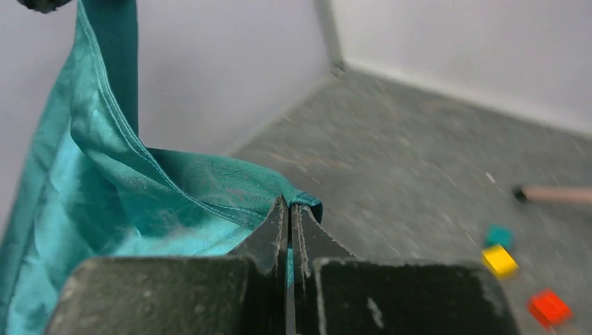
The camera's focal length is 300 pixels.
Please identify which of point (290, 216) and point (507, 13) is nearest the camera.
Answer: Point (290, 216)
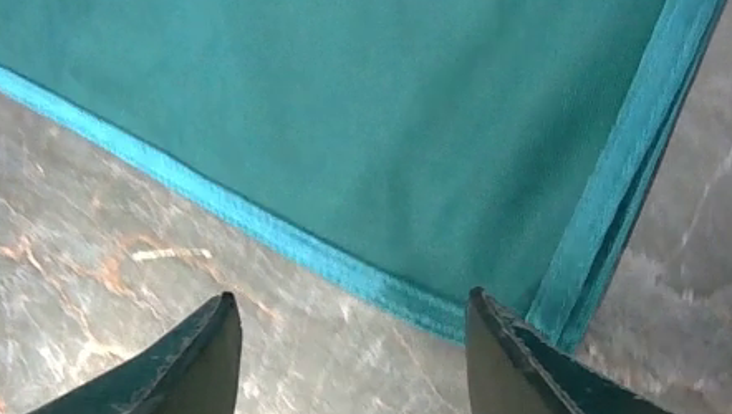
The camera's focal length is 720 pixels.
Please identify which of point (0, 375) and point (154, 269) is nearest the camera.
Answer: Point (154, 269)
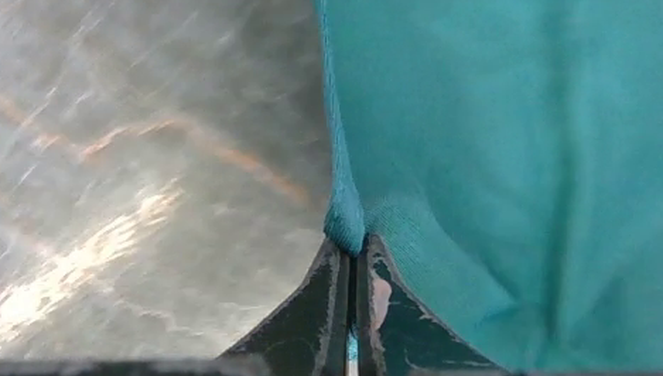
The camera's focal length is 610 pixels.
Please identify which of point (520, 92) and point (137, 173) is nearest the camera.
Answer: Point (137, 173)
